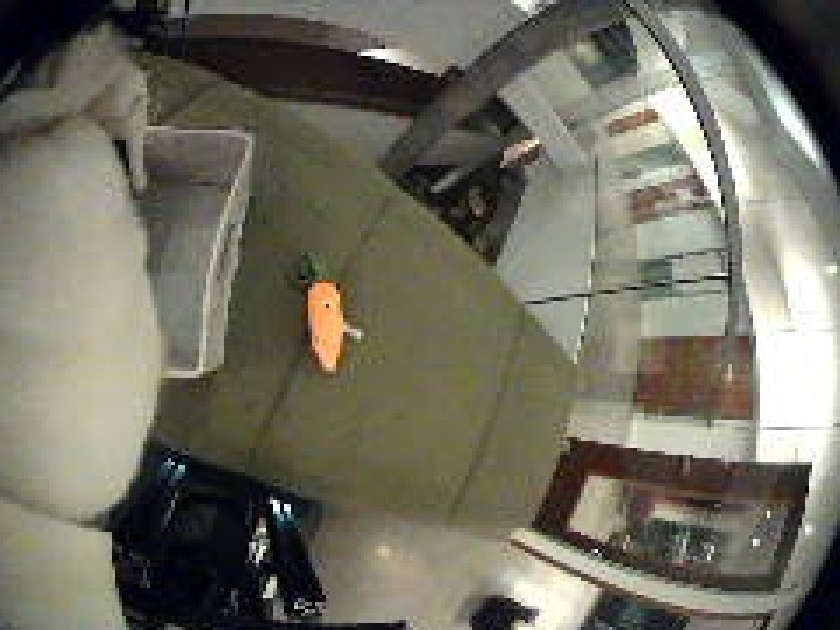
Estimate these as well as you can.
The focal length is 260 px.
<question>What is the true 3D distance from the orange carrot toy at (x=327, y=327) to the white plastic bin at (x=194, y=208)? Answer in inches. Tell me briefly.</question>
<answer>About 13.2 inches.</answer>
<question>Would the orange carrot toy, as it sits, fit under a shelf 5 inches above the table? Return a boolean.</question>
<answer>true</answer>
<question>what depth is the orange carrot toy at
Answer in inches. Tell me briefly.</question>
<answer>Roughly 17.8 inches.</answer>
